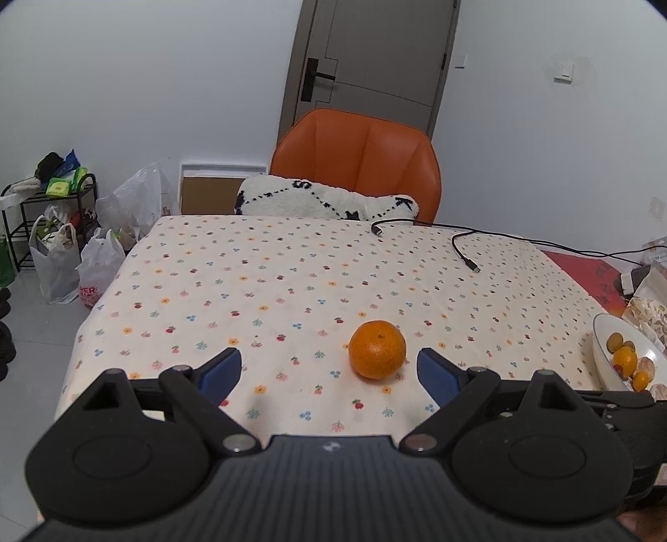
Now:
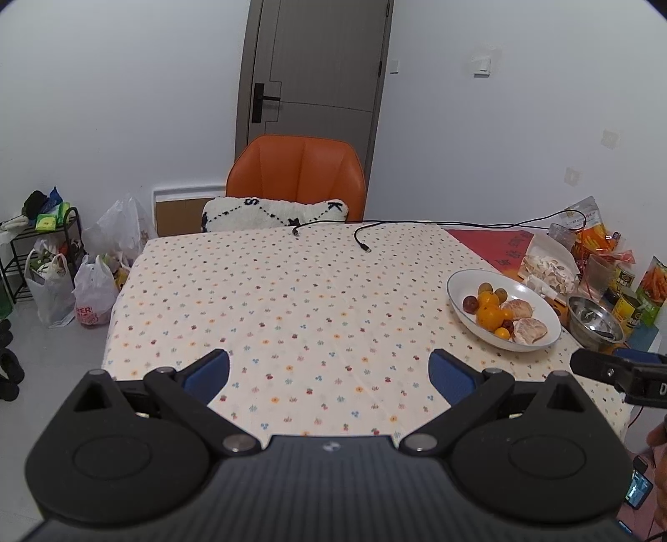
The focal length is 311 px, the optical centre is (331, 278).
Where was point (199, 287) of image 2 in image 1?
[234, 308]
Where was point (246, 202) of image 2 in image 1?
[295, 185]
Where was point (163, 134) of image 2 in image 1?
[199, 103]
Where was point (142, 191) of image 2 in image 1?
[169, 162]
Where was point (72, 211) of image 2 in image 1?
[89, 177]
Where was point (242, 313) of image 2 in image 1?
[319, 374]
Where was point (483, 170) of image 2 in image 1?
[558, 185]
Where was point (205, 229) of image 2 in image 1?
[240, 212]
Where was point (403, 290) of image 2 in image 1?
[536, 337]
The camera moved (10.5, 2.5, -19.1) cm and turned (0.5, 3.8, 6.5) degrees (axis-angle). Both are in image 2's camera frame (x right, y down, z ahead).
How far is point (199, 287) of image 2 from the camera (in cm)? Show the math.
Match in image 1: (234, 308)
Lens distortion: too large to triangulate
Depth: about 44.3 cm
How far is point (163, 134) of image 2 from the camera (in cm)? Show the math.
Match in image 1: (199, 103)
Lens distortion: too large to triangulate
Depth: about 141.1 cm
